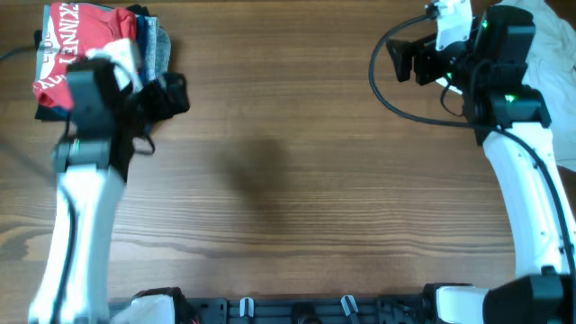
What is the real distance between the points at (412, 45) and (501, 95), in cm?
17.3
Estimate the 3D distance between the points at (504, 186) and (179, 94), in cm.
47.9
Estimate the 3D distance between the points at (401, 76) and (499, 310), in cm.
37.3
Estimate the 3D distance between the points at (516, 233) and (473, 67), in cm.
23.7
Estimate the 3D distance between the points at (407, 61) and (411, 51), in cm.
1.6
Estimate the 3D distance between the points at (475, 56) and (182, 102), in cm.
43.6
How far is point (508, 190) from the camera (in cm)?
47.8
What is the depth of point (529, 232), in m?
0.434
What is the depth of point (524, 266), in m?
0.430
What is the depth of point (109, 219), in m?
0.478
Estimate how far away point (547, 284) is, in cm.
39.2
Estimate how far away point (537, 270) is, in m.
0.409
